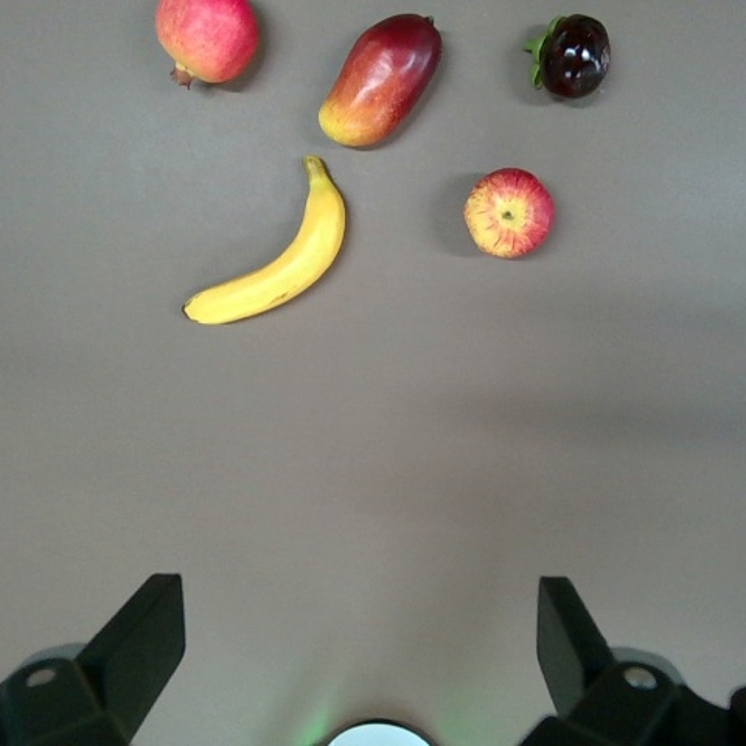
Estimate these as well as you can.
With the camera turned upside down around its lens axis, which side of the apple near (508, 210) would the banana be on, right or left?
Right.

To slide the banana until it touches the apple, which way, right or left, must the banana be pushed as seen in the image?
Right.

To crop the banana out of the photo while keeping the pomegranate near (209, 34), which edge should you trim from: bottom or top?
Bottom.

